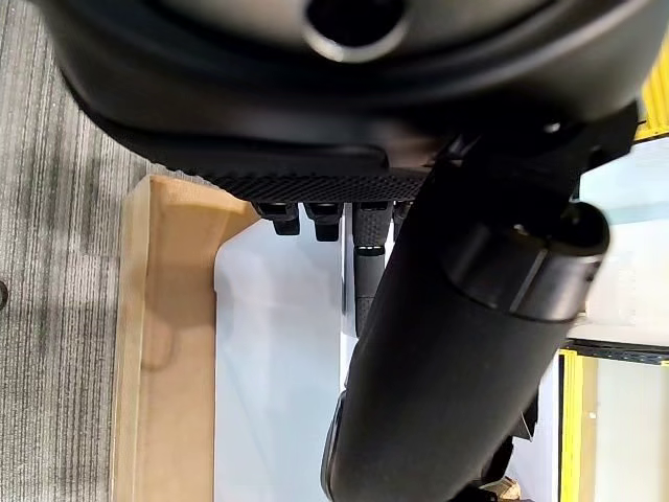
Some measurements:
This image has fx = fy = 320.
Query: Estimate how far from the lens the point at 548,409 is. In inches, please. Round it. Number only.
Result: 18
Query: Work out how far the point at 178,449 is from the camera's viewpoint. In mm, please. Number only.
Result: 385
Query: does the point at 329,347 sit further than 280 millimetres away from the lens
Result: No
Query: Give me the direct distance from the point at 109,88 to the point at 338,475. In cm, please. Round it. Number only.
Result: 10
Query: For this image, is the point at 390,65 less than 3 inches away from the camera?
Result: Yes
